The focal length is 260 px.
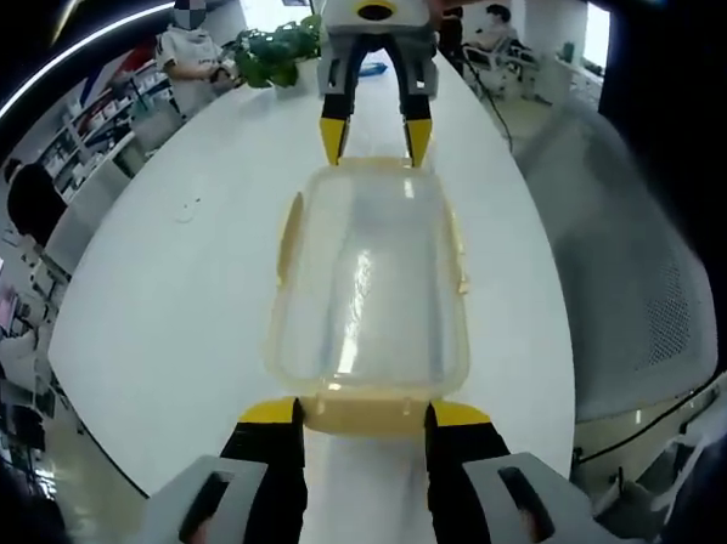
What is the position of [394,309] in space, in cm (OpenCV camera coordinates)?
(2.5, 3.0, 20.9)

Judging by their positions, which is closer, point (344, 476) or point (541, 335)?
point (344, 476)

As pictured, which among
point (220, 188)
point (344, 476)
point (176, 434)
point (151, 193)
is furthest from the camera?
point (151, 193)

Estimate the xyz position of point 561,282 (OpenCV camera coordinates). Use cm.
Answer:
(26.4, 1.2, 27.0)

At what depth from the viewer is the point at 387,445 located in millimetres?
186

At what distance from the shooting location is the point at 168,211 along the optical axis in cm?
42.8

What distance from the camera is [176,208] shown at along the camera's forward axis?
42.7 centimetres

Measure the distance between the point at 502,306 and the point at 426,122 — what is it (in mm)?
194

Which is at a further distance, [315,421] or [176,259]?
[176,259]

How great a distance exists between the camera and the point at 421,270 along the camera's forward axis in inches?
8.91

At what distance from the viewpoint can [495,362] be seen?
0.21 m

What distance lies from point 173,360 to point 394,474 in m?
0.29

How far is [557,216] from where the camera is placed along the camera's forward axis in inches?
12.57

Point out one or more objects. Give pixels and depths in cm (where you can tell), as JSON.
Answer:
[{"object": "white table", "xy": [184, 279], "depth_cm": 31.6}, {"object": "grey mesh office chair", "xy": [627, 267]}, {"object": "green plant", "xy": [269, 51]}, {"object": "clear plastic food container", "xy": [368, 285]}]

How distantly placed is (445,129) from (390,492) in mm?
571

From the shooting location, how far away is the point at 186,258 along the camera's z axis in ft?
1.11

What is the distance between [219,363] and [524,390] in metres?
0.32

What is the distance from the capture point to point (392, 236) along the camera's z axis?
23.8 cm
